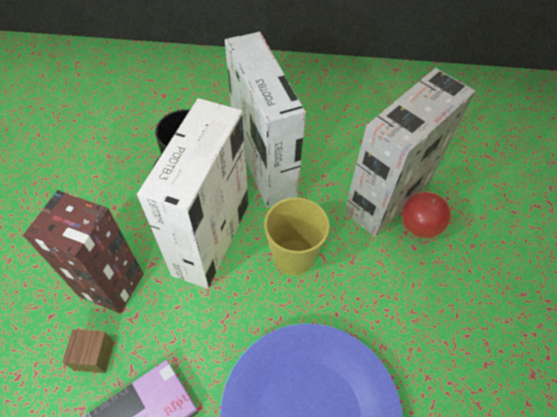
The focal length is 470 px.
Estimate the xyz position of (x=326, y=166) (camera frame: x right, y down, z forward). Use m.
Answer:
(0.083, -0.073, 0.812)

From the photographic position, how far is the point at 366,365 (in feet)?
2.01

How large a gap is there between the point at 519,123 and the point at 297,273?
20.57 inches

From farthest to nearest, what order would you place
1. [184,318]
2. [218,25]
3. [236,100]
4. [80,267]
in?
[218,25] → [236,100] → [184,318] → [80,267]

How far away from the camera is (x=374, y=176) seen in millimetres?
641

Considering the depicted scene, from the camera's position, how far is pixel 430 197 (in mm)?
701

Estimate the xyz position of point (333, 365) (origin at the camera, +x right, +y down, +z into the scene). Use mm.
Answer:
(73, 210, 623)

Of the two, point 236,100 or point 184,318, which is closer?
point 184,318

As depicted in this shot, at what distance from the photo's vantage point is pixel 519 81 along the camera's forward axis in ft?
3.07

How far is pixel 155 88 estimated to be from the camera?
908mm

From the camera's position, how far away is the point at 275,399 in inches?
23.60

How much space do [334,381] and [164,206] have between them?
32.0cm

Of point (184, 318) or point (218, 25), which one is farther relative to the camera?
point (218, 25)

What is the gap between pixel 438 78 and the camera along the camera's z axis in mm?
634

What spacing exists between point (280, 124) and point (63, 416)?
1.524ft

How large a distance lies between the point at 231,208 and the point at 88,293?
226 mm

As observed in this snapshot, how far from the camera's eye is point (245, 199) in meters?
0.74
